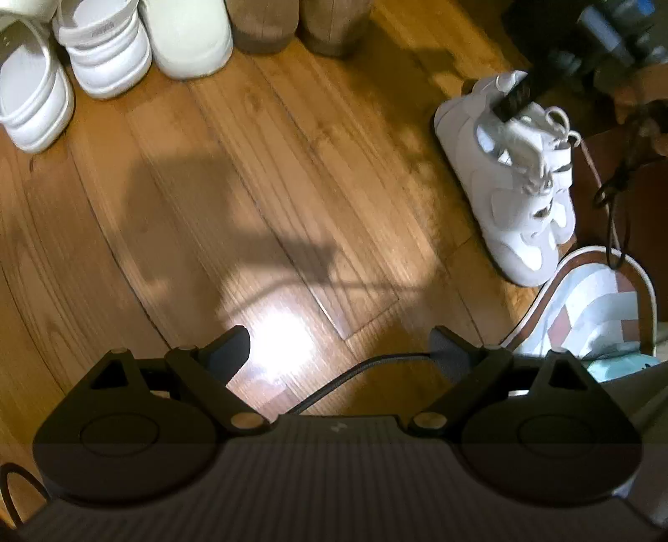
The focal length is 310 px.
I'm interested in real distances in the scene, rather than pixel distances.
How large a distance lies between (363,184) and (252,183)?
0.351 feet

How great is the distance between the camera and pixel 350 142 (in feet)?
0.973

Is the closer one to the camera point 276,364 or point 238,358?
point 238,358

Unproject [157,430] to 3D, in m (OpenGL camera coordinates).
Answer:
(-0.038, -0.036, -0.051)

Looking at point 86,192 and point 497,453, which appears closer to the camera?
point 497,453

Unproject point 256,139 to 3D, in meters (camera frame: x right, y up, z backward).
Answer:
(-0.074, 0.114, -0.265)

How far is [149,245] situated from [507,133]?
1.235 ft

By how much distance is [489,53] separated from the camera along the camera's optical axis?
1.277ft

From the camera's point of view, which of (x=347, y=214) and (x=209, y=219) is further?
(x=347, y=214)

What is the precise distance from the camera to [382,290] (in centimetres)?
29.8

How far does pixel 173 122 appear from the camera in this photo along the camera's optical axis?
9.42 inches

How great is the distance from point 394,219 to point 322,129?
0.377 feet

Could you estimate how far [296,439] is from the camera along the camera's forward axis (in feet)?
0.179

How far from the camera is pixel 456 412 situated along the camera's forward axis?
0.202 ft

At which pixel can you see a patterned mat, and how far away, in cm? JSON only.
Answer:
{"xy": [592, 308], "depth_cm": 40.3}

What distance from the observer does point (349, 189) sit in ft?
0.962

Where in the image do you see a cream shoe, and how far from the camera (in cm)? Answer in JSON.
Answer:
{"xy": [188, 37], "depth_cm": 21.6}

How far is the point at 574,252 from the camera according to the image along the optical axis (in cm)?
39.6

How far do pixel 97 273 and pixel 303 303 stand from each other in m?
0.190
